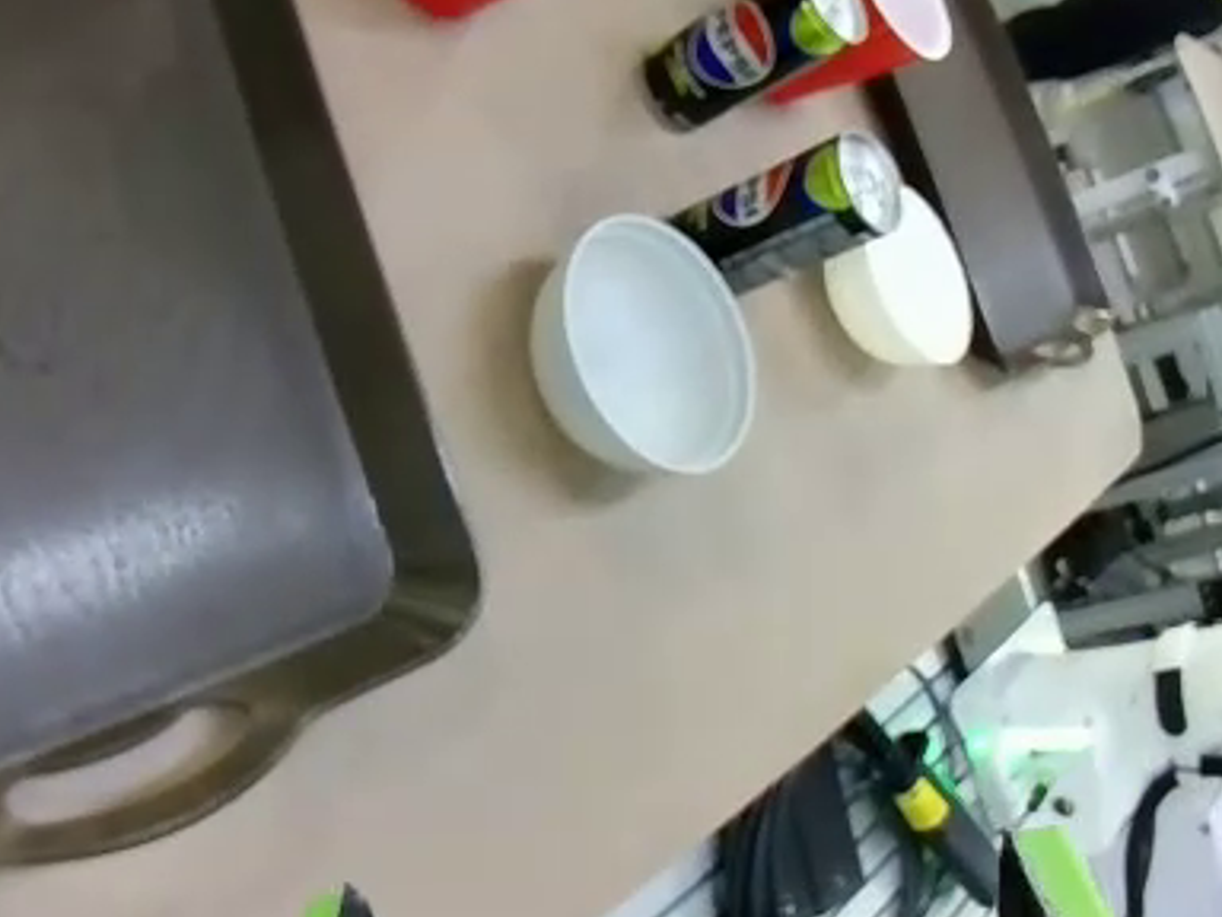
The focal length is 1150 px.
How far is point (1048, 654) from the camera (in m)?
1.024
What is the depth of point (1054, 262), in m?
0.966
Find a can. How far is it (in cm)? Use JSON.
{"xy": [787, 23], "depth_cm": 54.3}
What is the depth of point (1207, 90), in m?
2.296
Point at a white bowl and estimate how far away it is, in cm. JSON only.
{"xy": [641, 342], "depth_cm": 52.0}
